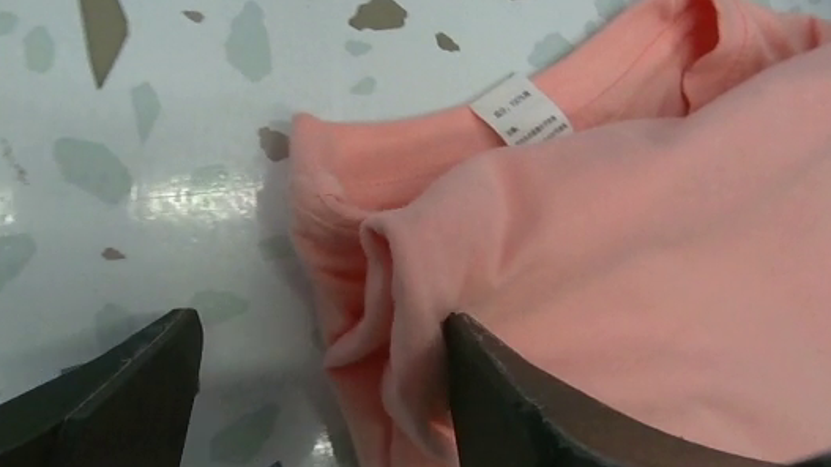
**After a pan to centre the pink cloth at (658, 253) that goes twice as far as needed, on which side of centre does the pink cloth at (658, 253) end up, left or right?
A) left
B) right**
A

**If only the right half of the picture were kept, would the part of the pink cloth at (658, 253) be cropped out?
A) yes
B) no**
B

